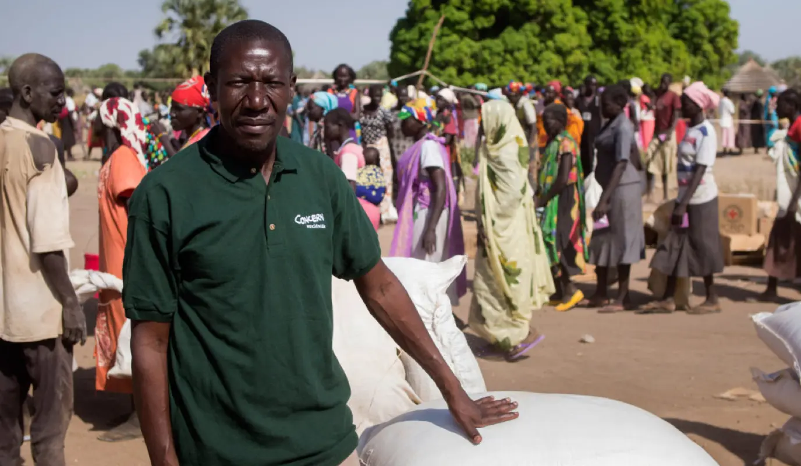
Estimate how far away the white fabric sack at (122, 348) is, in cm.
424.6
